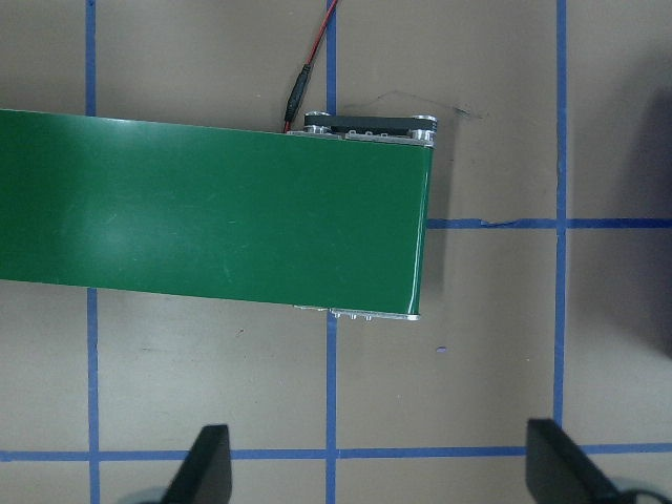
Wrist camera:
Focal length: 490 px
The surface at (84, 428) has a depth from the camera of 49.7 centimetres.
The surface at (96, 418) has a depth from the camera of 49.7 centimetres.
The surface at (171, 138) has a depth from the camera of 42.7 centimetres.
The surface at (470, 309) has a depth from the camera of 50.5 centimetres.
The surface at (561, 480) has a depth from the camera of 12.2 centimetres.
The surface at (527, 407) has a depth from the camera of 51.0 centimetres.
